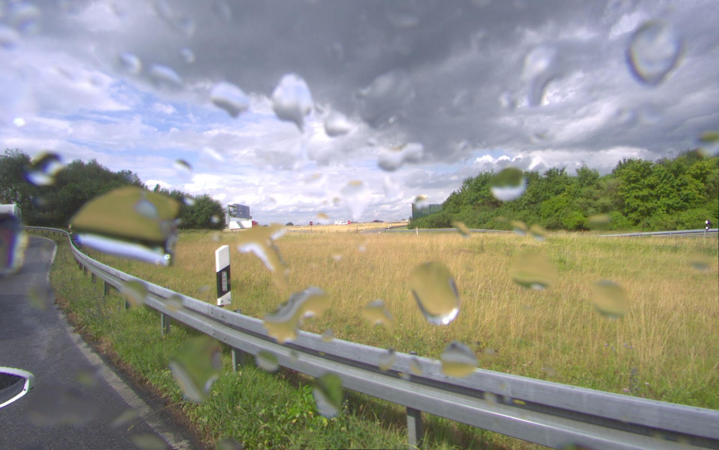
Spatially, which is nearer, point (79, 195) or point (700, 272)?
point (700, 272)

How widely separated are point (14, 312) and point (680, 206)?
2148 inches

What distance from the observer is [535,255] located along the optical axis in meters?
21.2

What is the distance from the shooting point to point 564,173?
56.3m

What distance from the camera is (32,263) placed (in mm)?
13990

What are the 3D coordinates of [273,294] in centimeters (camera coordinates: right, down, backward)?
(-194, 135, -829)

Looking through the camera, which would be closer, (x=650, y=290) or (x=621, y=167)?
(x=650, y=290)

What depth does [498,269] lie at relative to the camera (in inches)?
628

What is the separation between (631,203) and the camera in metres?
44.3

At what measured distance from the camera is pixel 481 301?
317 inches

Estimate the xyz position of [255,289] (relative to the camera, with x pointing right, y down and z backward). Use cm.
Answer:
(-248, 133, -876)

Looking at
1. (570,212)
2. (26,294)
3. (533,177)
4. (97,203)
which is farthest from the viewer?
(533,177)

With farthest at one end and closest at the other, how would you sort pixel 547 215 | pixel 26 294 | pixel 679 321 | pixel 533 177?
pixel 533 177
pixel 547 215
pixel 26 294
pixel 679 321

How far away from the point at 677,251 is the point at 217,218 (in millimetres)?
67250

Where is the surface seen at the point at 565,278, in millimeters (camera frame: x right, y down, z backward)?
(8481, 1854, -15186)

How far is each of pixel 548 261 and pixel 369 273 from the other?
1163cm

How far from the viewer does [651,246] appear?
2444cm

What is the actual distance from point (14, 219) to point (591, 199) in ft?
188

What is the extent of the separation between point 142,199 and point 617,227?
73.9 metres

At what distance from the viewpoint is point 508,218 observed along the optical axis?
183 feet

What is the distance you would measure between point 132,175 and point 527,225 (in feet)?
218

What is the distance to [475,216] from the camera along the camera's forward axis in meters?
63.2

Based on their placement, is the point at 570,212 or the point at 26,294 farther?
the point at 570,212
